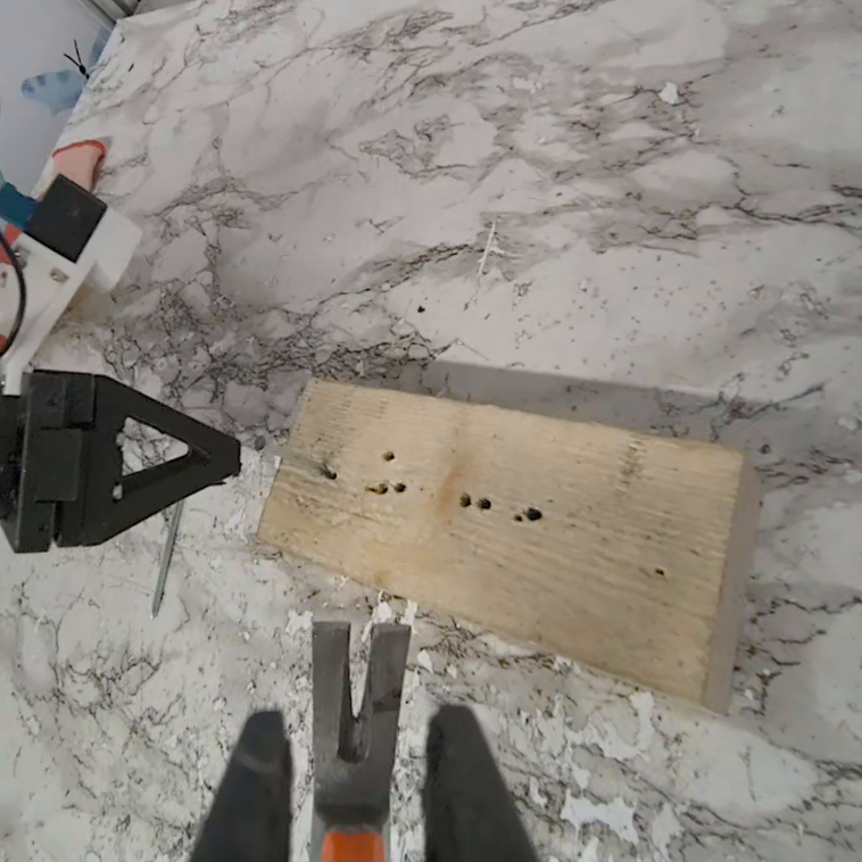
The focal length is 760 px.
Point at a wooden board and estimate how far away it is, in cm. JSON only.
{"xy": [564, 531], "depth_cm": 28.2}
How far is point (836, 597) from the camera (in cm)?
26.1
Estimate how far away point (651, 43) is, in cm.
39.9
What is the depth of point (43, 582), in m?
0.499
